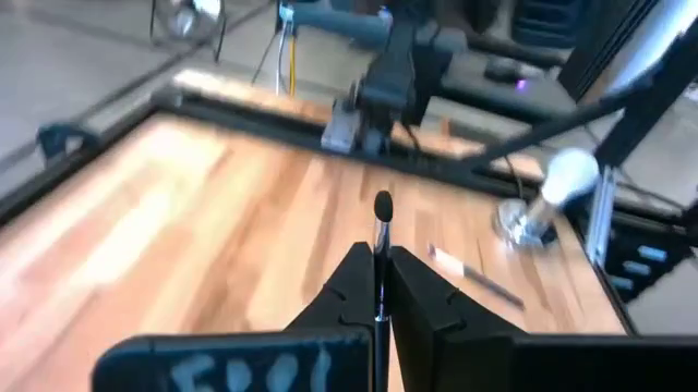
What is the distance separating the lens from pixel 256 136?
0.591m

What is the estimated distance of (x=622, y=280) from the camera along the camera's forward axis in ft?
2.185

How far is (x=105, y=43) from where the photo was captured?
257.1 cm

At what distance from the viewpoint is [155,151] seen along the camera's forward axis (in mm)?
509

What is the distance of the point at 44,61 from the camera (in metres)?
2.227

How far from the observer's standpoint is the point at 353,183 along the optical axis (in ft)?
1.809

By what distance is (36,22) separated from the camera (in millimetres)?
2597

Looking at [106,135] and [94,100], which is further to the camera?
[94,100]

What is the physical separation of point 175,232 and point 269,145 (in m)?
0.226

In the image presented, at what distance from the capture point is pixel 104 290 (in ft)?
1.112

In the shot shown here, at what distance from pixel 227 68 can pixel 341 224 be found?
258.1cm

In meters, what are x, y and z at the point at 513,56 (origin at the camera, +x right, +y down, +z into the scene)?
(0.475, -0.423, 1.033)

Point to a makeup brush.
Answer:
(381, 234)

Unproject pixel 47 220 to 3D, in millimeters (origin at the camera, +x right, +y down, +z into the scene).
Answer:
(-336, 23, 385)

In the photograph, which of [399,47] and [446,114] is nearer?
[399,47]

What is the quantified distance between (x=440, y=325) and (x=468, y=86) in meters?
0.859

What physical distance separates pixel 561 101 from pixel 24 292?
1032 mm

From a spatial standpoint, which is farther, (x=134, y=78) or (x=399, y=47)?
(x=134, y=78)
